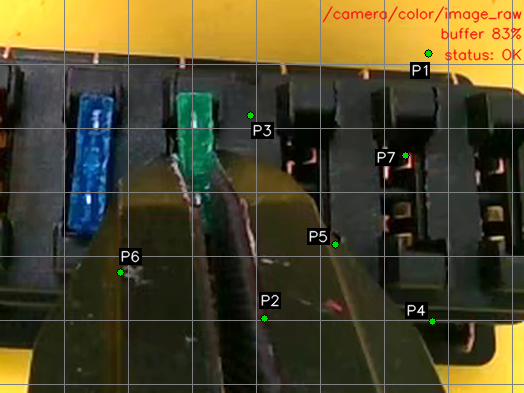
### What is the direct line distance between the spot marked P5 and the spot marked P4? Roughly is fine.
54 millimeters

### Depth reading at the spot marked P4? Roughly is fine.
125 millimeters

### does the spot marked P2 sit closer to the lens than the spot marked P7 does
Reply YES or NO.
YES

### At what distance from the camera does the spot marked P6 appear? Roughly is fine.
69 millimeters

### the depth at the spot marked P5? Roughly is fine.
78 millimeters

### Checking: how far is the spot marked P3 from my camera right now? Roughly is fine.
119 millimeters

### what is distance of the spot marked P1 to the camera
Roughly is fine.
151 millimeters

